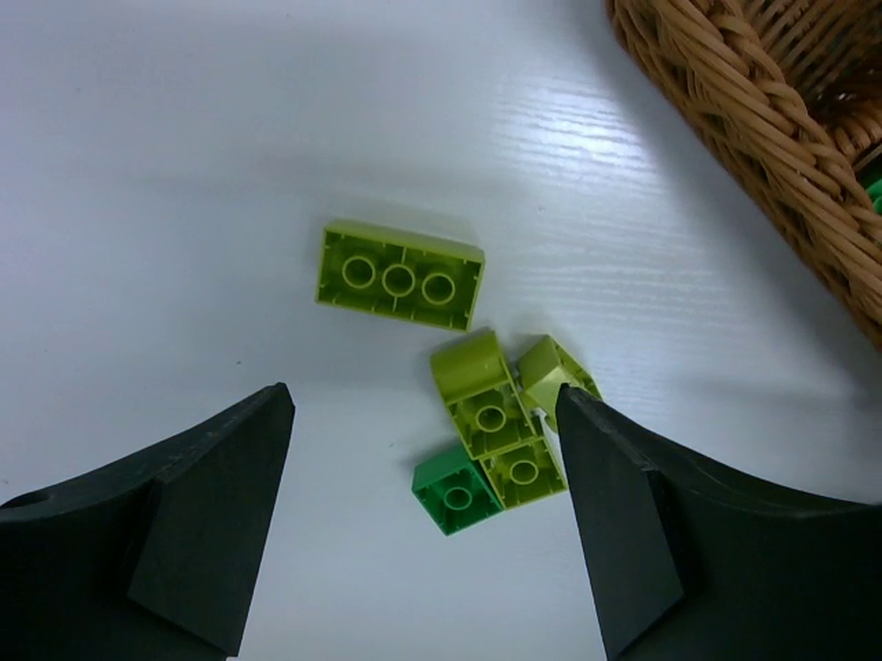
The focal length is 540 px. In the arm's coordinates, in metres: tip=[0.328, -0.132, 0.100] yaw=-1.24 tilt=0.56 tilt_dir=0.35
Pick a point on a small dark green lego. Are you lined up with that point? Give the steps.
Small dark green lego: pixel (451, 488)
Spot straight below the gripper: (430, 320)
Offset right in the picture ≈ 0.008 m
Offset up in the picture ≈ -0.082 m
Picture right, in the arm's axes = (cos(yaw), sin(yaw)) = (cos(-1.24), sin(-1.24)) = (0.325, -0.946)
Picture up, in the arm's axes = (-sin(yaw), cos(yaw)) = (0.946, 0.325)
Move = offset right × picture right + offset up × picture up = 0.008 × (0.325, -0.946) + (-0.082) × (0.946, 0.325) = (-0.075, -0.034) m
Target = tip + move = (0.328, -0.132) + (-0.075, -0.034) = (0.253, -0.166) m
Length of the move = √((-0.075)² + (-0.034)²) = 0.082 m
Lined up (within 0.02 m)? 0.082 ≥ 0.02, so no
